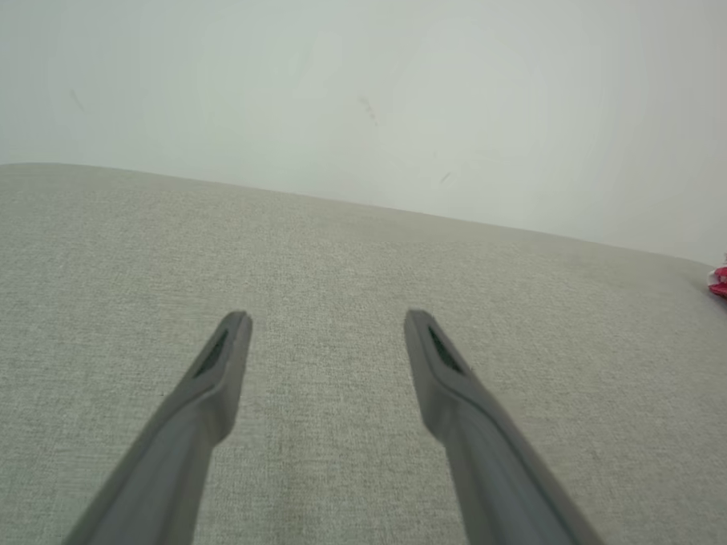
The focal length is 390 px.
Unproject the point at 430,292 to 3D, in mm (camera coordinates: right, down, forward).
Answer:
(49, 14, 303)

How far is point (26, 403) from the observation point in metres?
0.16

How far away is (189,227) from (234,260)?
62mm

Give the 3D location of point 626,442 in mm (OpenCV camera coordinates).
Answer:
(151, 98, 242)

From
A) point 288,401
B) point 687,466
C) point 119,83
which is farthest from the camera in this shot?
point 119,83

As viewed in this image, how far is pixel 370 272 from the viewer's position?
0.31m

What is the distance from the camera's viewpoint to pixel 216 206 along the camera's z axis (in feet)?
1.16

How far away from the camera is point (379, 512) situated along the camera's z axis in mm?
170

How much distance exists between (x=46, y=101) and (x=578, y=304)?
70.6 centimetres

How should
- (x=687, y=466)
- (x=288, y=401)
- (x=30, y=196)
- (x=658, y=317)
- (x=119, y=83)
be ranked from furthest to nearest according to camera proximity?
(x=119, y=83), (x=658, y=317), (x=30, y=196), (x=687, y=466), (x=288, y=401)

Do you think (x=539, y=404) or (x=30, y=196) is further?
(x=30, y=196)

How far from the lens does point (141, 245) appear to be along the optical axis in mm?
269

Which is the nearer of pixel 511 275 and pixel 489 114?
pixel 511 275

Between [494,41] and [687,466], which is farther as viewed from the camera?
[494,41]

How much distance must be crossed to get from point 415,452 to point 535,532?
147mm

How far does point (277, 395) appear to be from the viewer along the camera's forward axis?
0.20 m

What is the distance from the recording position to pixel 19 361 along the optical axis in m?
0.17

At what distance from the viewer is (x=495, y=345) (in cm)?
27.4

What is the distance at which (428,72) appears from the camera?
0.58 meters

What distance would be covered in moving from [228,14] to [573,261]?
1.701ft

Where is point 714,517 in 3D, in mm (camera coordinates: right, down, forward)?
(187, 131, 222)

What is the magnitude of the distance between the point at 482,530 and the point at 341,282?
0.23m

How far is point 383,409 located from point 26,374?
177mm
